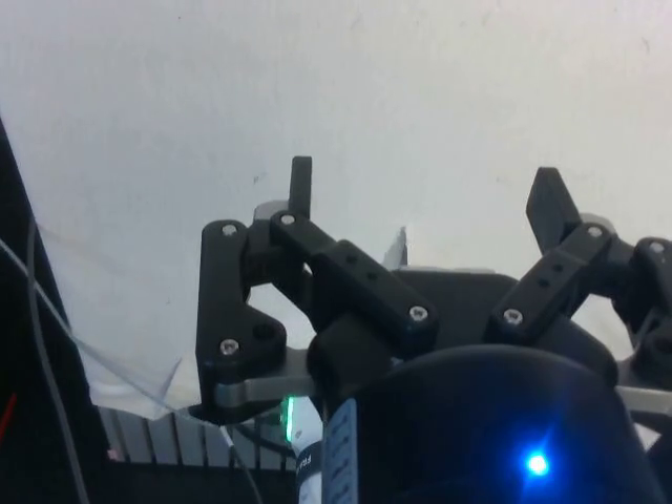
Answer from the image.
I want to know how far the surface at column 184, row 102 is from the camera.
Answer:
55.8 cm.
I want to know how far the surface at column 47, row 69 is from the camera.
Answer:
53.8 cm.
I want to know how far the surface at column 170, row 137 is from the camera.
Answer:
58.2 cm.
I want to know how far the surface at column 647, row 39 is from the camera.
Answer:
51.0 cm.
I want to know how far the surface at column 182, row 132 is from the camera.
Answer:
57.9 cm.
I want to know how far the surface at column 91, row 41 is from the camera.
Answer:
52.1 cm.
